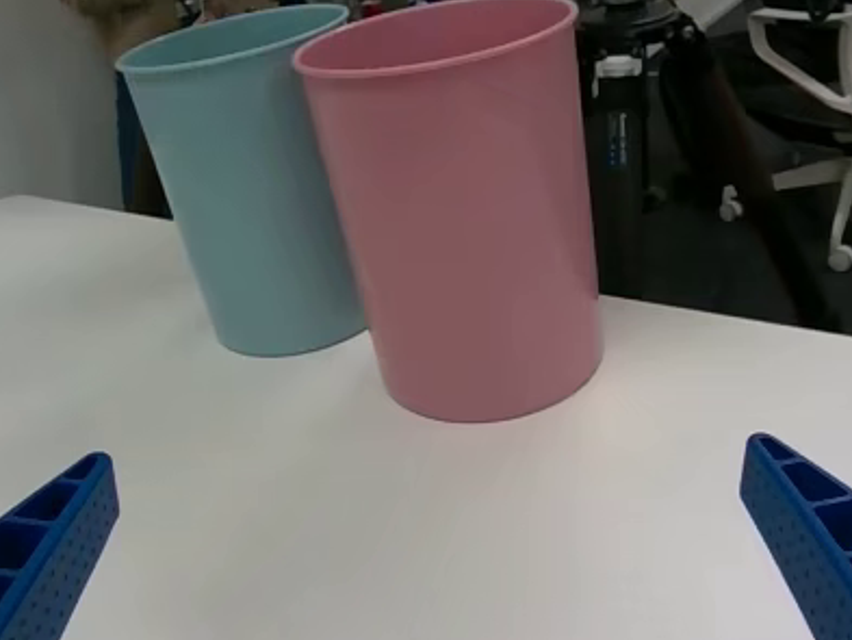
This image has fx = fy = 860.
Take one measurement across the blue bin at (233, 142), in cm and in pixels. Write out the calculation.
True size ≈ 25.2 cm
Opposite edges: (227, 21), (309, 349)
Size in the image = sqrt((309 - 227)^2 + (349 - 21)^2) = 338 px
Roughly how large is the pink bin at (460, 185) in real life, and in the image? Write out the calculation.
True size ≈ 26.1 cm
Opposite edges: (433, 8), (465, 419)
Size in the image = sqrt((465 - 433)^2 + (419 - 8)^2) = 412 px
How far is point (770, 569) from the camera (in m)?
0.366
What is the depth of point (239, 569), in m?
0.422
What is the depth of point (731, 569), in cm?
37.0
